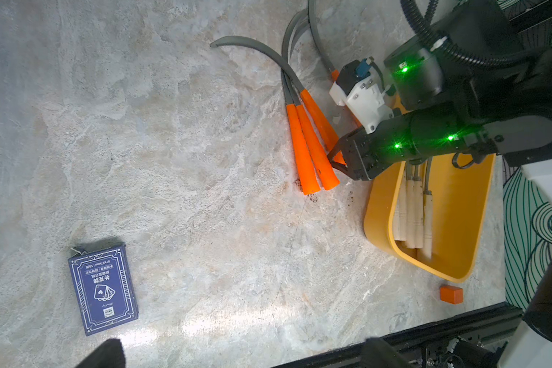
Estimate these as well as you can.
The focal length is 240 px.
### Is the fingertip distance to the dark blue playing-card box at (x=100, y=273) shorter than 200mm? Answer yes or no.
no

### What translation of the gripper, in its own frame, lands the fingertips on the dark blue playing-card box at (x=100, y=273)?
left: 172mm, then down: 111mm, then forward: 169mm

